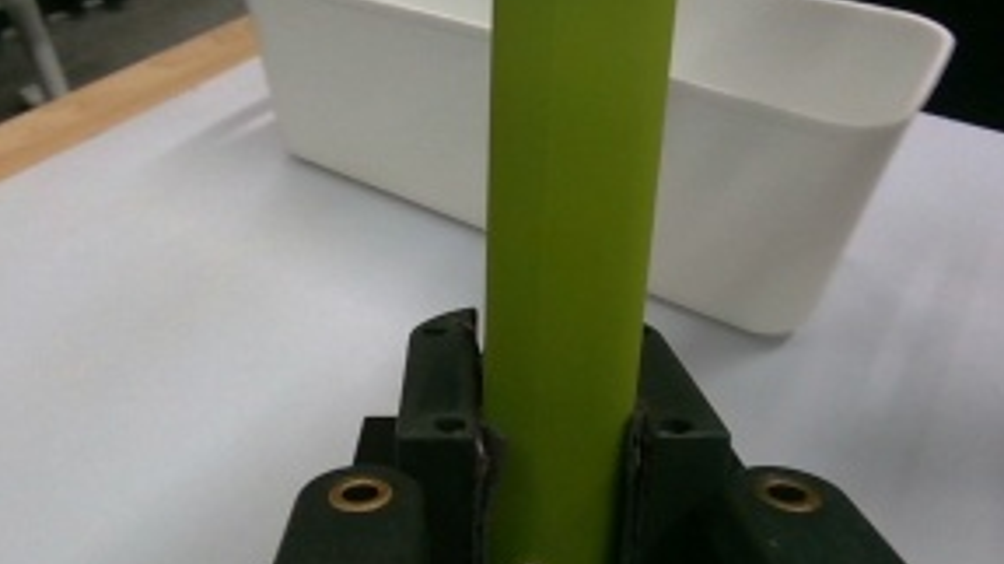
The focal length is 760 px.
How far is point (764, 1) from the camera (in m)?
0.30
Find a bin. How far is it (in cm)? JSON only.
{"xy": [750, 176], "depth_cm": 24.7}
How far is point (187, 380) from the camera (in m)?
0.28
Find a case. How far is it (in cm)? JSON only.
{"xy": [575, 282], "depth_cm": 7.6}
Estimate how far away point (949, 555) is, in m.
0.23
